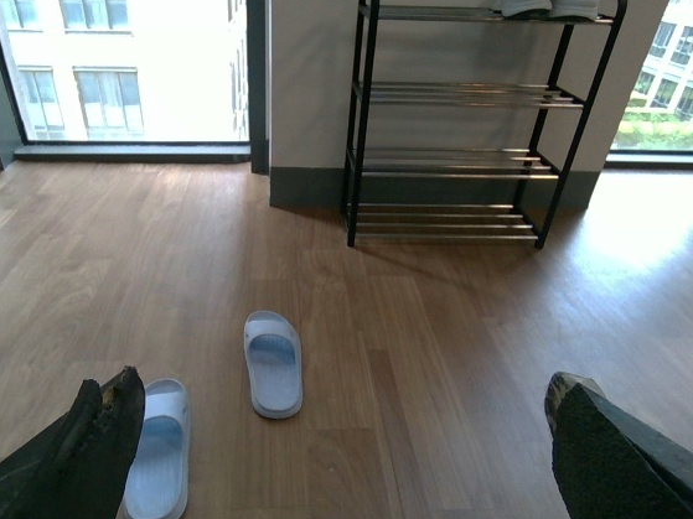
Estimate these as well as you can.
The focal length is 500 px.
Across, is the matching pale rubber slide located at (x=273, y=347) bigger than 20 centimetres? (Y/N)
N.
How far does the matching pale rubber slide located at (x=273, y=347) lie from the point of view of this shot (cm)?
82.6 centimetres.
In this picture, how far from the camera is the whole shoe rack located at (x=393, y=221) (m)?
1.285 metres.
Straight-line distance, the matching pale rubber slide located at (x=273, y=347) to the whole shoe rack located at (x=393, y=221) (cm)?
60.5 centimetres.
